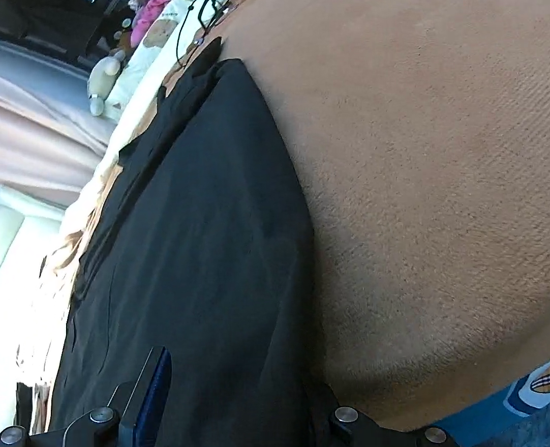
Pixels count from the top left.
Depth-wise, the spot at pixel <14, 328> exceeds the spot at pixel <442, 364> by 3.0 ft.
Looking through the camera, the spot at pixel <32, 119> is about 4.5 ft away.
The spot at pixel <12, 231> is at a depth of 4.6 ft.
